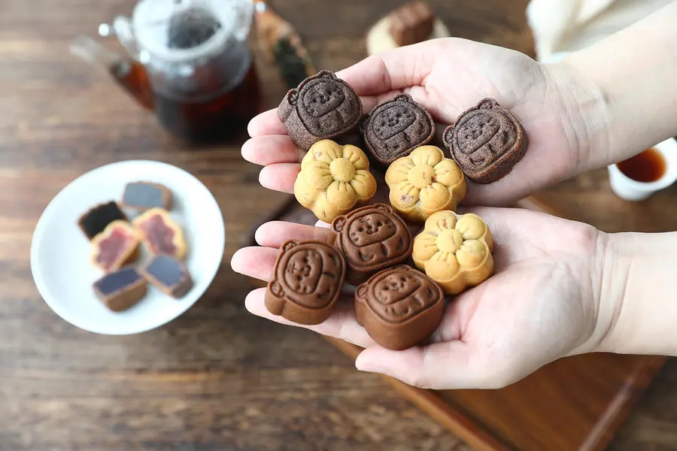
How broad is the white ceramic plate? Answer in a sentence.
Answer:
I'd say 4.6 inches.
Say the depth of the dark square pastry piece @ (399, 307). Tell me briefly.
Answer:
17.3 inches from the camera.
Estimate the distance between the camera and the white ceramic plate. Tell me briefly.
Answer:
Somewhere near 21.9 inches.
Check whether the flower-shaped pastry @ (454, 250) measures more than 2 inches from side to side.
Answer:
No.
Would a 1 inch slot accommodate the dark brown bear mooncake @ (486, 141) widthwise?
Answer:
No.
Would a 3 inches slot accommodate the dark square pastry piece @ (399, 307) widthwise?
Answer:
Yes.
